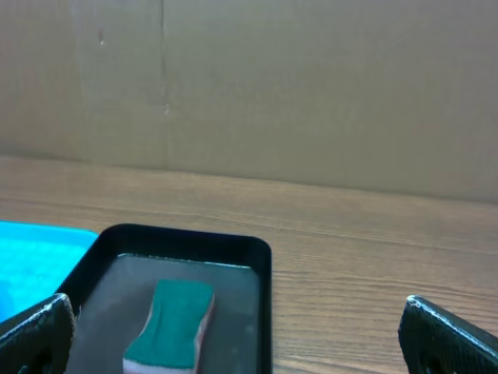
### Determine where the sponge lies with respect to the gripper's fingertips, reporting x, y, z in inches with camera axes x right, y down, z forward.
-2.1, 3.5, 6.2

